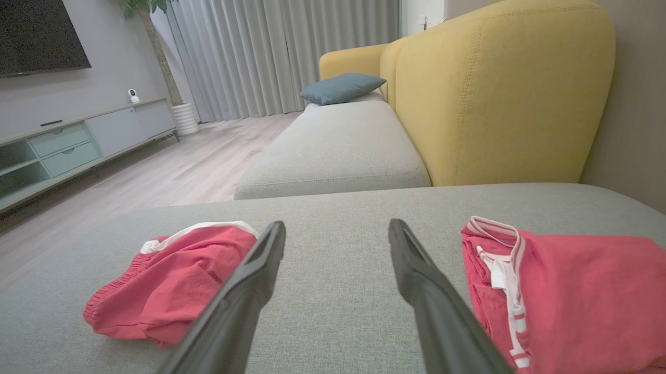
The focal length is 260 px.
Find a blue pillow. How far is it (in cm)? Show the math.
Pixel: (341, 89)
Edge pixels: (306, 99), (379, 77)
Apparent span = sqrt((379 - 306)**2 + (99 - 77)**2) = 76 px
Physical span ~ 51.0 cm
Distance = focal length * physical span / apparent span = 260 * 51.0 / 76 = 174.5 cm
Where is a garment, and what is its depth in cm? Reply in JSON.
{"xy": [149, 304], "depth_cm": 25.0}
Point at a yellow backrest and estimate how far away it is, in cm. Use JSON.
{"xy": [500, 83], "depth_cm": 47.7}
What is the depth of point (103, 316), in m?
0.256
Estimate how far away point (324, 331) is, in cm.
24.9
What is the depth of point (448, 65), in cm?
55.0
